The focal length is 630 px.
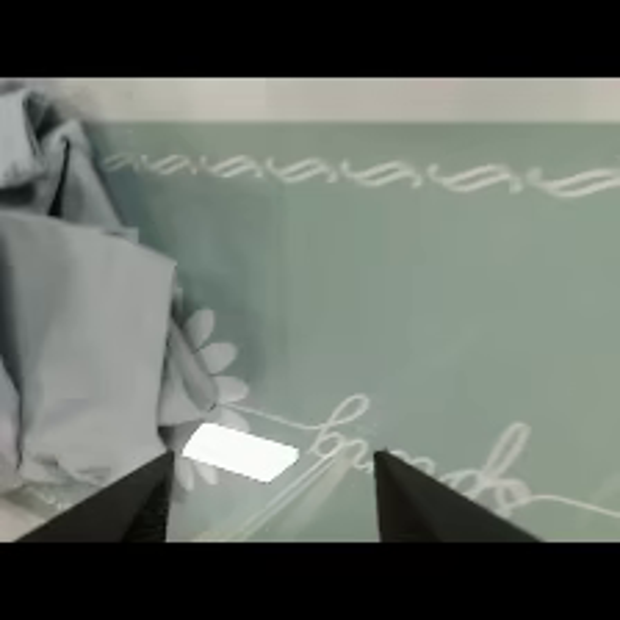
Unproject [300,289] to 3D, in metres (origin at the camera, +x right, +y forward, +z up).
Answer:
(0.014, 0.278, 0.024)

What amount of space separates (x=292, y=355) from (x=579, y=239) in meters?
0.13

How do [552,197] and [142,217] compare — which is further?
[142,217]

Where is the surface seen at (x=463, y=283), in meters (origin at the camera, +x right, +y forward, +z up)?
(0.072, 0.236, 0.023)

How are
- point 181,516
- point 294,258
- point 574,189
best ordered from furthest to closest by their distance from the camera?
point 181,516
point 294,258
point 574,189

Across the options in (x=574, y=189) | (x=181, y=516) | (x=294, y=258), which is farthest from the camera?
(x=181, y=516)

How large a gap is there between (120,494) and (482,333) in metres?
0.15

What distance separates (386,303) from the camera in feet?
0.84

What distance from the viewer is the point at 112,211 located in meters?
0.32

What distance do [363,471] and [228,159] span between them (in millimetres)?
152

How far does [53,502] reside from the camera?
0.43 metres

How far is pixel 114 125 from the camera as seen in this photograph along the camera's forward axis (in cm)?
30.9

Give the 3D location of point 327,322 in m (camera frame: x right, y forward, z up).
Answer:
(0.025, 0.274, 0.010)

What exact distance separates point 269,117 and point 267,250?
0.06 m

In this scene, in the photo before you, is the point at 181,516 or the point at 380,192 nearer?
the point at 380,192

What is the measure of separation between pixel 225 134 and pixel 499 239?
0.410 ft

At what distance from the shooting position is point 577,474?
235 mm

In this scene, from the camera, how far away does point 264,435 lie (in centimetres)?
31.6

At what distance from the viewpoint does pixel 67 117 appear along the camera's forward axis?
326 millimetres

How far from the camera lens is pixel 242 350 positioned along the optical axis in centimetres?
30.7

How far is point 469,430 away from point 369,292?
68mm

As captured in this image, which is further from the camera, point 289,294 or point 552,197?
point 289,294

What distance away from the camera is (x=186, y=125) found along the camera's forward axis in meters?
0.29
